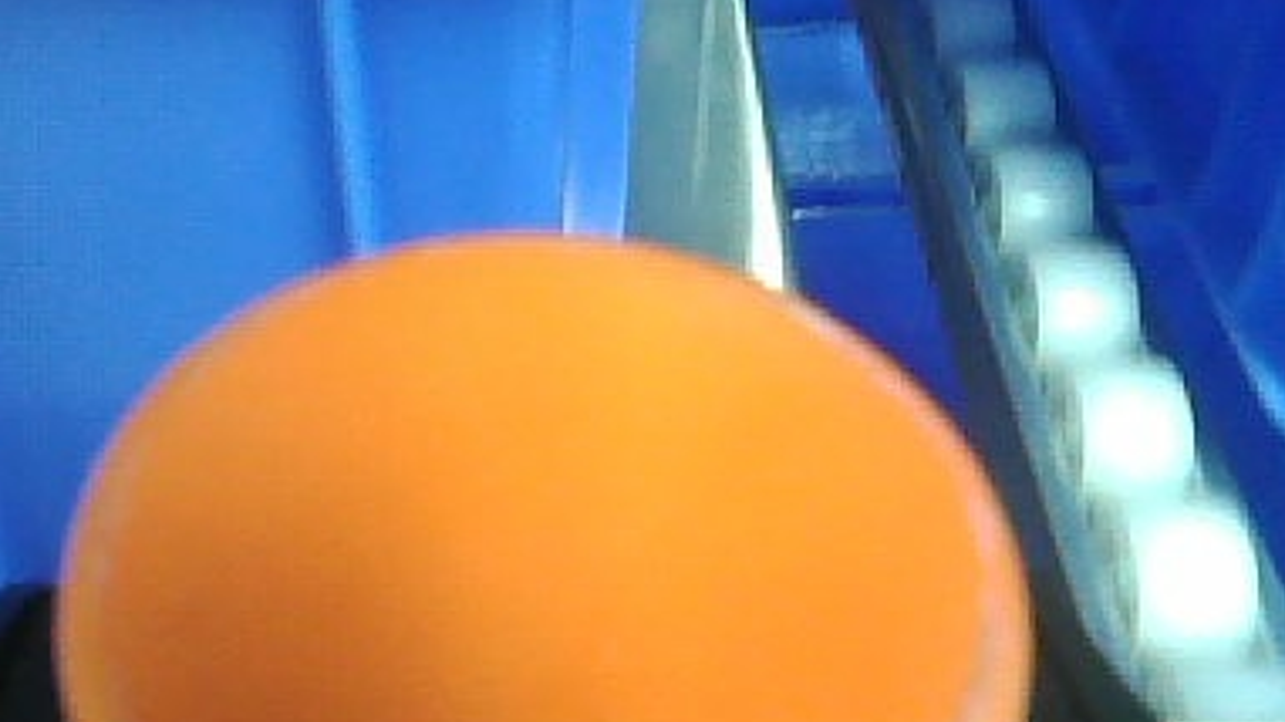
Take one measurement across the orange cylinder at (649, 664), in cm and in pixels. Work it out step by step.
Physical size ≈ 4.4 cm
Edges: (55, 664), (1030, 664)
Size in pixels = 1030 - 55 = 975 px
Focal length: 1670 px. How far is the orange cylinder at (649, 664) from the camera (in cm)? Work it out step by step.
Depth = focal length * physical size / size in pixels = 1670 * 4.4 / 975 = 7.5 cm
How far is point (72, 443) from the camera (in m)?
0.243
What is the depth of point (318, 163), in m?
0.204
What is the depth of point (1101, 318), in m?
0.348
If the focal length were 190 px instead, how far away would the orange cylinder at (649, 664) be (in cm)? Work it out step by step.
Depth = focal length * physical size / size in pixels = 190 * 4.4 / 975 = 0.9 cm
